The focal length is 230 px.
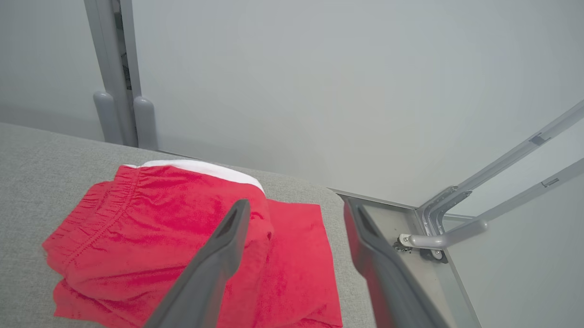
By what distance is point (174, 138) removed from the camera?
586 mm

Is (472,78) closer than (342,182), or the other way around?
(472,78)

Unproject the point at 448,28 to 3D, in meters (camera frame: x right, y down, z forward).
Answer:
(0.289, -0.251, 0.419)

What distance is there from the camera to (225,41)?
41.8 cm

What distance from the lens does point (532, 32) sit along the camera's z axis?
427 millimetres

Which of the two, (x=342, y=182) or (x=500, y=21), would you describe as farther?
(x=342, y=182)

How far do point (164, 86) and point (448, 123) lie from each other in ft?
2.236

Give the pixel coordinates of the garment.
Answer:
(146, 232)

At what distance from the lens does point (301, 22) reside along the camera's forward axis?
402mm

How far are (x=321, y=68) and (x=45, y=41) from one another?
491mm

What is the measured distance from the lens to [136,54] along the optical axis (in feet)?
1.393

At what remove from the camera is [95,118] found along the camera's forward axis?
1.667 feet

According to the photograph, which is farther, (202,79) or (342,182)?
(342,182)

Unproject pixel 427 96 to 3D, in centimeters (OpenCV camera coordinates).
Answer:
(31.0, -15.6, 53.2)

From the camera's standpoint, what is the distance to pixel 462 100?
0.546 metres

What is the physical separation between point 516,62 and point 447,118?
0.172m

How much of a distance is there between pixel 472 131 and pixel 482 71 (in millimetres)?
192

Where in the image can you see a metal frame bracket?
(441, 232)

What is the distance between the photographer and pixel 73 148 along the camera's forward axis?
27.7cm
